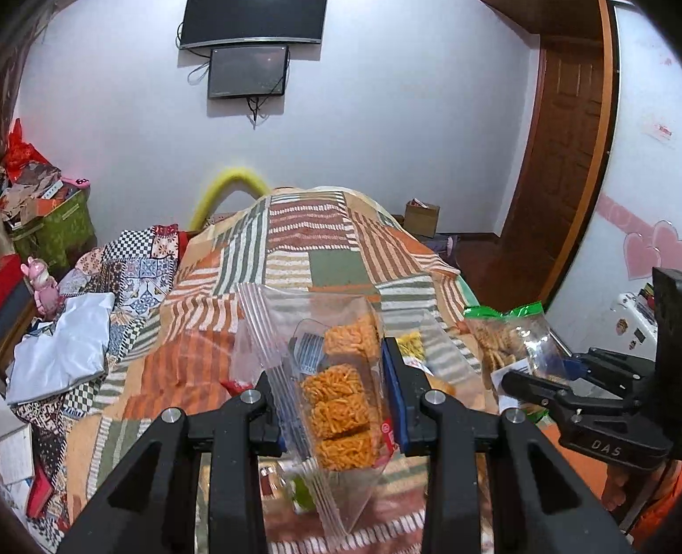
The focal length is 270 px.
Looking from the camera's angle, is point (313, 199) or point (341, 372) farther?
point (313, 199)

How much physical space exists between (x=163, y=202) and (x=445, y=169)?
1.850 meters

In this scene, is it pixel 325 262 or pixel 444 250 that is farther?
pixel 444 250

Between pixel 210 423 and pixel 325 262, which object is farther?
pixel 325 262

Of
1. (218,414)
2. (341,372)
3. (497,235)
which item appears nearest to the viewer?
(218,414)

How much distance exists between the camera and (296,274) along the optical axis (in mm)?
501

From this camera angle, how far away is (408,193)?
1746 mm

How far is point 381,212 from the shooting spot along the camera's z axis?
0.839m

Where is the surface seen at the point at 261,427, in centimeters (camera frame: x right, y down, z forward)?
(-2.4, 4.5, 6.9)

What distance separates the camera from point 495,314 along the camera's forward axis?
0.634ft

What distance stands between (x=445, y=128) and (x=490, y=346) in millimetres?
1807

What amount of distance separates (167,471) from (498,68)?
92.41 inches

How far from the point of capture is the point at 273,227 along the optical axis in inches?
23.64

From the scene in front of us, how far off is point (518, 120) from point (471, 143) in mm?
585

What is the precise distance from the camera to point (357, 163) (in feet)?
5.008

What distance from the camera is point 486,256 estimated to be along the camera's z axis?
1.981 m

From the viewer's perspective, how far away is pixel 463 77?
1.315m

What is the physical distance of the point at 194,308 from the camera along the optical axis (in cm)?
42.4

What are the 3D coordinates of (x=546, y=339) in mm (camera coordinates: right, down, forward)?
(149, 45, 152)

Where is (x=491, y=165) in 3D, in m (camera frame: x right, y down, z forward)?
(1.197, -0.887, 1.787)

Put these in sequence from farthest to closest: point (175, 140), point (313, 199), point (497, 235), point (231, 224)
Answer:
1. point (497, 235)
2. point (175, 140)
3. point (231, 224)
4. point (313, 199)

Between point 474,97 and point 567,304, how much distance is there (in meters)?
1.470

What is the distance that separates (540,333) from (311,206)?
0.592 meters
